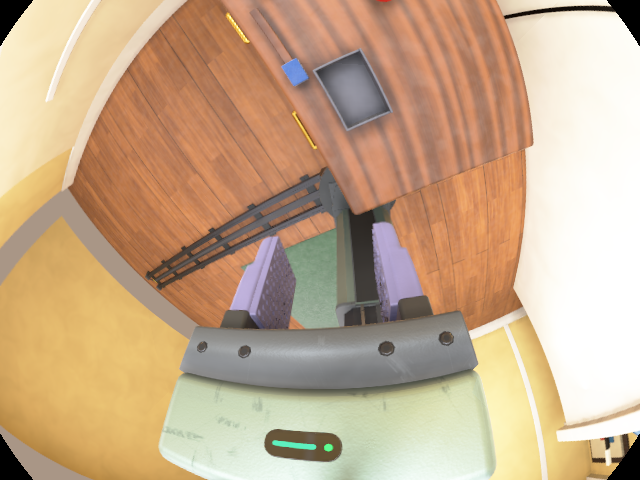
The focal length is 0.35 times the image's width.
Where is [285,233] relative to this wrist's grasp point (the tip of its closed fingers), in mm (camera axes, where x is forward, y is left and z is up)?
(1548, 265, 58)

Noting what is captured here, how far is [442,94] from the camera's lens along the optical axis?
35.7cm

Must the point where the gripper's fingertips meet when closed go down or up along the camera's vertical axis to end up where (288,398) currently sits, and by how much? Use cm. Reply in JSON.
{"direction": "down", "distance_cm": 3.3}

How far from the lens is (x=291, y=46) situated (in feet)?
1.061

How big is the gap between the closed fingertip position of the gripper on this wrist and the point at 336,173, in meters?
0.399

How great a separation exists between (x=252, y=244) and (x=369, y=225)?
41.49 inches

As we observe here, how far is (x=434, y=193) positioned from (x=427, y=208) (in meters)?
0.125

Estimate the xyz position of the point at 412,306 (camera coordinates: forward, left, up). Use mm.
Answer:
(70, -31, -23)

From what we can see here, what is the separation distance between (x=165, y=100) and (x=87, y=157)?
123.4cm

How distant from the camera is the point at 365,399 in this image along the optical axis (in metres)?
0.045

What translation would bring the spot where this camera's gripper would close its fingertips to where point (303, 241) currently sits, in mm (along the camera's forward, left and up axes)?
(1573, 131, -2)

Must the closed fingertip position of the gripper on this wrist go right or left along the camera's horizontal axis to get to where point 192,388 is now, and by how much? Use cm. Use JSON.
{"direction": "left", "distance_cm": 4.6}

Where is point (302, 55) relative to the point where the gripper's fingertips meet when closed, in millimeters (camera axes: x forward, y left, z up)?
(205, 40, 369)

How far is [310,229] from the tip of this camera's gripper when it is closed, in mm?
1518

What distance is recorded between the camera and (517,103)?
32.3 cm

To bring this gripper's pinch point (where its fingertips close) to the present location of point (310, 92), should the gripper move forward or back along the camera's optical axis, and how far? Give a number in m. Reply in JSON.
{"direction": "forward", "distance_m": 0.254}

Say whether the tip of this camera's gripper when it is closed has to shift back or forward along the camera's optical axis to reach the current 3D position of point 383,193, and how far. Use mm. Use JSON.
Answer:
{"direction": "forward", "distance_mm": 388}

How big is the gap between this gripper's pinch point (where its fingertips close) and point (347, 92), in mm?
391

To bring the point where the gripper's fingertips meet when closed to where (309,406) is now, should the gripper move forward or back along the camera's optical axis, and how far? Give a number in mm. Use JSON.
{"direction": "back", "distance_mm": 85}

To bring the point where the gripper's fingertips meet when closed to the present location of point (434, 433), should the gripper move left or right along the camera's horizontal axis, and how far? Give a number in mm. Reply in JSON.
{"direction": "right", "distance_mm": 20}
